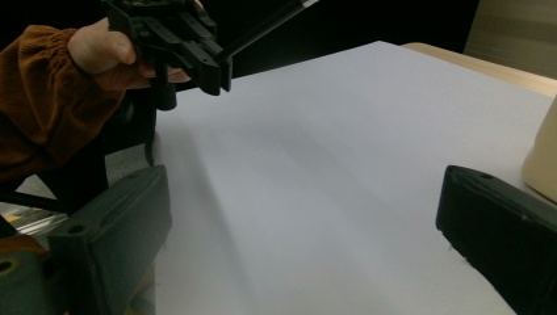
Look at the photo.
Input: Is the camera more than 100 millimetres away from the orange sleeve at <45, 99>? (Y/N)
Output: Y
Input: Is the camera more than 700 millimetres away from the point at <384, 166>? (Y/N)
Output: N
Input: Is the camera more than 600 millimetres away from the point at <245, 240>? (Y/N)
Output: N
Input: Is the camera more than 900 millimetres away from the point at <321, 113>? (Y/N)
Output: N
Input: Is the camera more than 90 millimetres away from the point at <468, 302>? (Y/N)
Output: Y
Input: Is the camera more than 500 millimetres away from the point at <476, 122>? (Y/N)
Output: N
